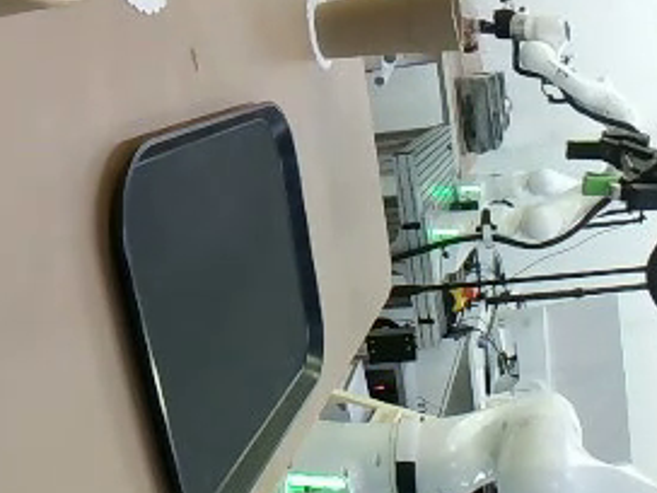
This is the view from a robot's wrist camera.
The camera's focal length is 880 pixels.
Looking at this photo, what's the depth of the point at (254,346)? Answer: 68.3 cm
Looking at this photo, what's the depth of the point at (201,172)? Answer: 60.5 cm
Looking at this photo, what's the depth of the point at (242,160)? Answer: 68.3 cm
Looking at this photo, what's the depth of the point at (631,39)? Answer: 343.9 cm
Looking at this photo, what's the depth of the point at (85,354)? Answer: 45.6 cm
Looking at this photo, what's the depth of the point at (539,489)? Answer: 104.1 cm
